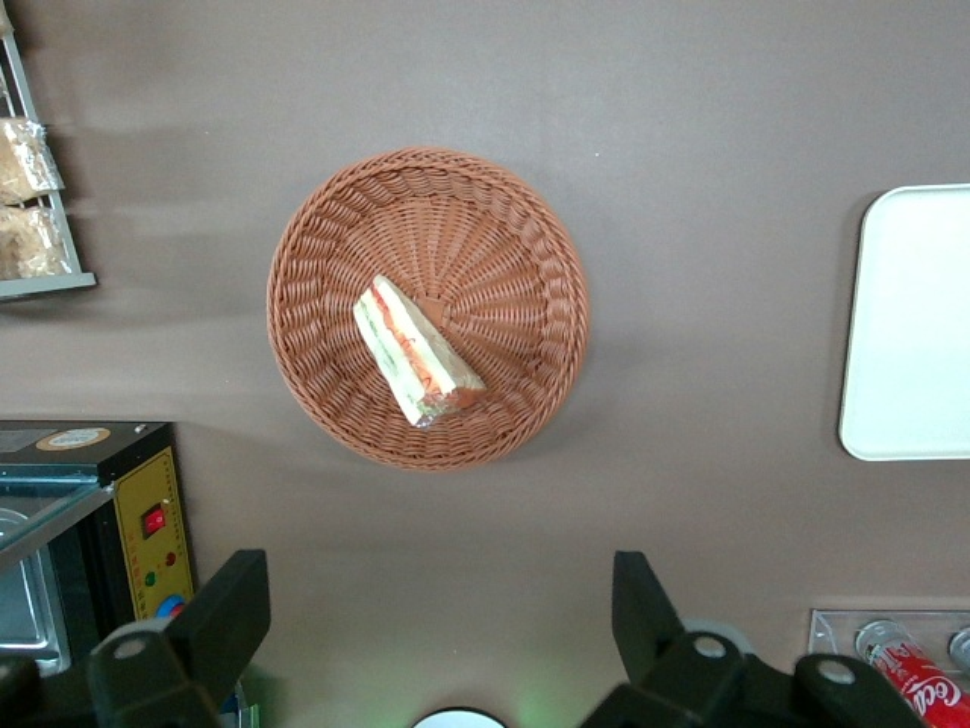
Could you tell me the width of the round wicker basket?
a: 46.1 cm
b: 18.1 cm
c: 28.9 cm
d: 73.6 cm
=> c
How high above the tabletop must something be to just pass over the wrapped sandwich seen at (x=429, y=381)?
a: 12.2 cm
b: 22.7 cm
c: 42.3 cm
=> a
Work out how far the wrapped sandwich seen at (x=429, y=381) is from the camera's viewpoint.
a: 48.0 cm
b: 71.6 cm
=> a
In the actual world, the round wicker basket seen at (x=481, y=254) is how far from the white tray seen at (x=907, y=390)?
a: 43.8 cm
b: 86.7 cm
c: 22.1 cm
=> a
